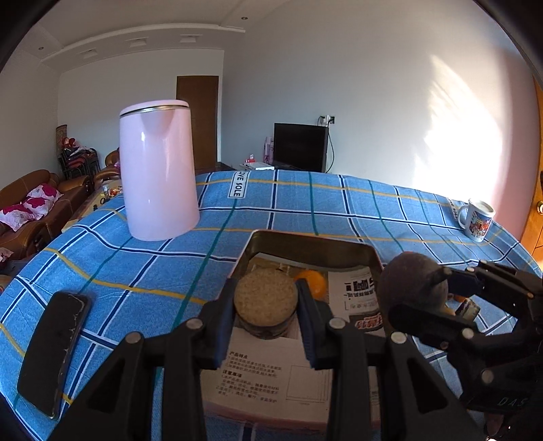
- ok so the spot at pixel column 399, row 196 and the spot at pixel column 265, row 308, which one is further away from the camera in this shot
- the spot at pixel column 399, row 196
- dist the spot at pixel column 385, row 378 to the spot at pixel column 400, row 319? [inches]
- 1.9 inches
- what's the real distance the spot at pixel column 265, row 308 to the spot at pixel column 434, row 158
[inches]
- 55.4 inches
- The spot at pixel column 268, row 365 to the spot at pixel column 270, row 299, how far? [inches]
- 3.3 inches
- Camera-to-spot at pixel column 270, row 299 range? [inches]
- 4.0 inches
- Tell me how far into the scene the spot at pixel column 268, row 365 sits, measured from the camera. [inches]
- 5.6 inches
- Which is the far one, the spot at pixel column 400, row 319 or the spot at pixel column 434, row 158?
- the spot at pixel column 434, row 158
